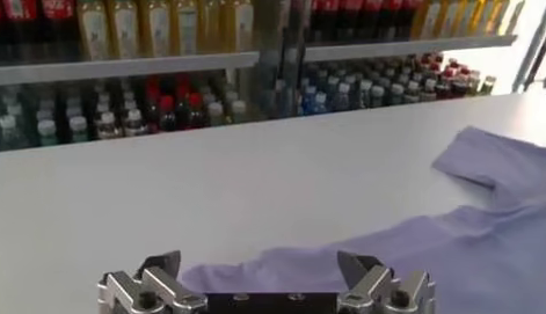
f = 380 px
1. What distance is there between pixel [313, 29] and pixel [387, 134] (m)? Tell me briefly.
Pixel [313, 29] and pixel [387, 134] sit about 0.667 metres from each other.
2. How much further from the lens than pixel [501, 279] is pixel [419, 152] (m)? Tell me briefly.
Taking pixel [501, 279] as the reference, pixel [419, 152] is farther away by 0.165 metres.
3. Find the distance between pixel [387, 134] and the camera. (in m) Tell me briefly.
Along the camera's viewing axis, pixel [387, 134] is 0.509 metres out.
4. Compute the depth of pixel [116, 79] in camera coordinates. (in m) Tell me briefly.
The estimated depth of pixel [116, 79] from the camera is 1.093 metres.
5. Report the depth value at pixel [342, 2]. (in m) Tell me briefly.
The z-distance from the camera to pixel [342, 2] is 1.090 metres.
6. Compute the depth of pixel [313, 29] in camera coordinates. (in m) Tell me briefly.
Pixel [313, 29] is at a depth of 1.090 metres.
7. what is distance of pixel [375, 46] to the camera
(in m) Tell me briefly.
The distance from the camera to pixel [375, 46] is 1.174 metres.
8. Estimate, in the real 3D scene, the distance from pixel [116, 79] to pixel [375, 46]. (in m) Tell me briefly.
The straight-line distance between pixel [116, 79] and pixel [375, 46] is 0.772 metres.
